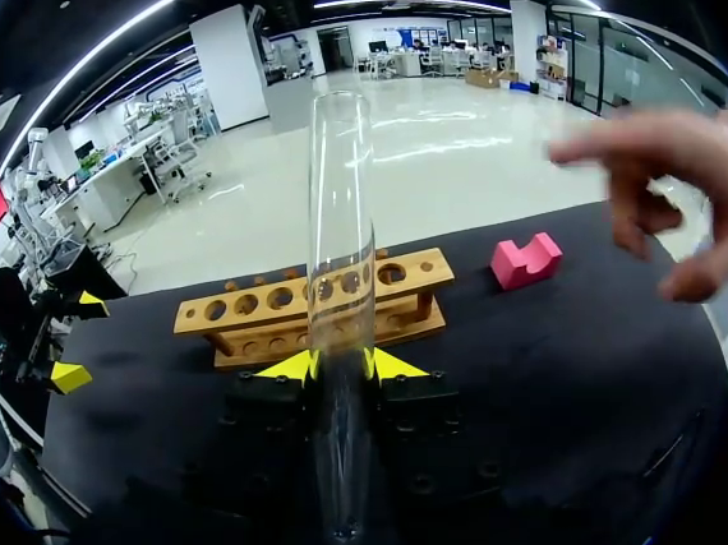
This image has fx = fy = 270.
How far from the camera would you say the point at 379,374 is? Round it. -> 9 centimetres
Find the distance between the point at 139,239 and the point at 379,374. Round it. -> 285 centimetres
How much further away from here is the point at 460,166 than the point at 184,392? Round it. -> 189 centimetres
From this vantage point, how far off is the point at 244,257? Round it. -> 157 centimetres
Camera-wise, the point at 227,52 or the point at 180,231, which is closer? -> The point at 180,231
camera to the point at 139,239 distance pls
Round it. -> 193 centimetres
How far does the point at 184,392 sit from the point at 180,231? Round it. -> 219 centimetres
